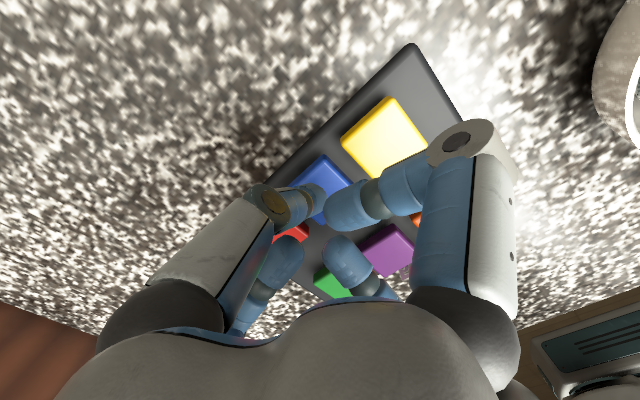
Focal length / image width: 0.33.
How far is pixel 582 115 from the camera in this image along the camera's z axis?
173 millimetres

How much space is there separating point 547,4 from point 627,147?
0.466ft

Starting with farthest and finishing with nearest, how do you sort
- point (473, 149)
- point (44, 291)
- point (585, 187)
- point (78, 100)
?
point (44, 291) > point (585, 187) > point (78, 100) > point (473, 149)

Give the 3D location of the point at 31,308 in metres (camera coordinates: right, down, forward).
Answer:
(-0.381, 0.143, 0.305)

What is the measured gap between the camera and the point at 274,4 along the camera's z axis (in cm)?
14.0

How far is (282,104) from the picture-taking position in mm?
170

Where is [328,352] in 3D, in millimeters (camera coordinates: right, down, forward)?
(1, 19, 29)

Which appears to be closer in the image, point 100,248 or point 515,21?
point 515,21

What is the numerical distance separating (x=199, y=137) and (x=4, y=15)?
12.6cm

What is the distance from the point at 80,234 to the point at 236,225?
276 mm

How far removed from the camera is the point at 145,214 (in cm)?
22.3

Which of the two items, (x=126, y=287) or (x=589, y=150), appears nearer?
(x=589, y=150)

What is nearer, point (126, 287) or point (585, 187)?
point (585, 187)

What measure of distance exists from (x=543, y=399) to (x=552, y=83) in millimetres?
4360

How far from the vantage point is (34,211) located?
222 mm

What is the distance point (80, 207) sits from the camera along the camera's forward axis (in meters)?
0.219

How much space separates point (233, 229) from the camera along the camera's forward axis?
0.230 feet

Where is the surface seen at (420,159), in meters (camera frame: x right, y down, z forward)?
(0.036, -0.014, 0.082)

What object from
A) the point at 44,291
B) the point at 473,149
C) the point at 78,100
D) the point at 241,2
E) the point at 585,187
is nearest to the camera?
the point at 473,149

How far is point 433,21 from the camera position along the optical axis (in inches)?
5.66

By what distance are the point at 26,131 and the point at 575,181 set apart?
0.457 meters

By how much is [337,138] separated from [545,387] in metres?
4.069

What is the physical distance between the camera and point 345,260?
126mm
